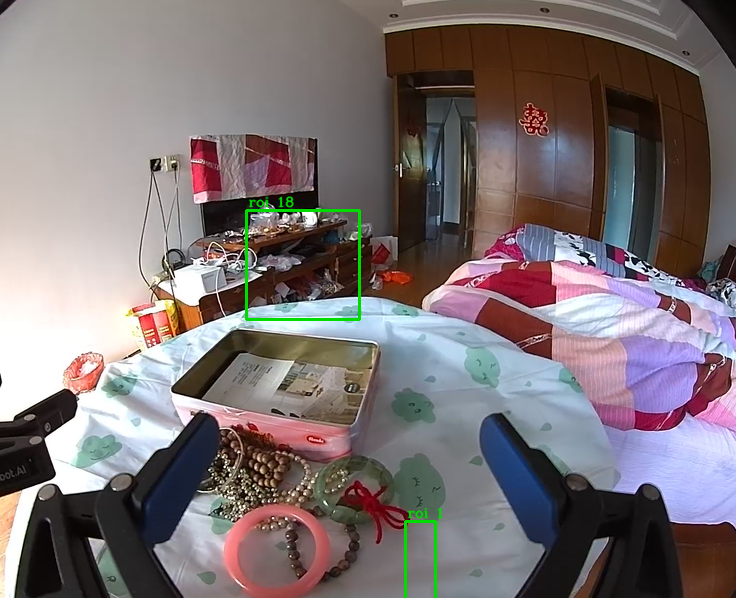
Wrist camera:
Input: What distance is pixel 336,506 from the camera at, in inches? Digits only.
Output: 7.2
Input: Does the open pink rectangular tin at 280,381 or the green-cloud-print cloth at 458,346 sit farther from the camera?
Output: green-cloud-print cloth
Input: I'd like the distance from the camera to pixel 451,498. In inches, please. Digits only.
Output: 8.2
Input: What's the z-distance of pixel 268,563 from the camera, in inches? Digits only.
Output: 5.9
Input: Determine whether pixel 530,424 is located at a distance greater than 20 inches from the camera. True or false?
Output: false
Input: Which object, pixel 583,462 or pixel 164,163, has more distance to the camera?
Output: pixel 164,163
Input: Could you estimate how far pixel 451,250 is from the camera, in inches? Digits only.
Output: 154.0
